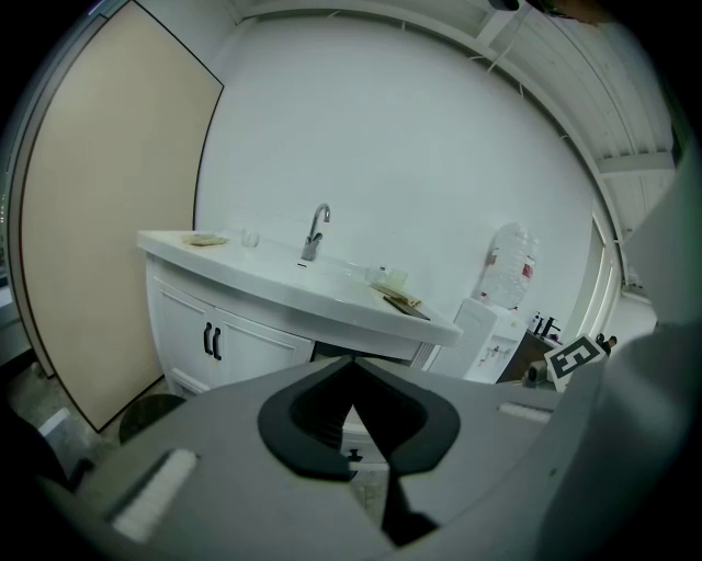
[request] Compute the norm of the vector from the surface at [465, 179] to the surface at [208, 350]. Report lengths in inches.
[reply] 53.5 in
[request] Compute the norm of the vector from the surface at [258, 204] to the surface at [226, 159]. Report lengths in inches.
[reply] 14.5 in
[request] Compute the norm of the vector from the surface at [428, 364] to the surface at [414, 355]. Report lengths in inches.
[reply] 30.2 in
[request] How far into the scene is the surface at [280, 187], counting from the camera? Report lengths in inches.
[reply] 28.3 in
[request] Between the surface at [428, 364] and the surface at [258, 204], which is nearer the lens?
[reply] the surface at [258, 204]
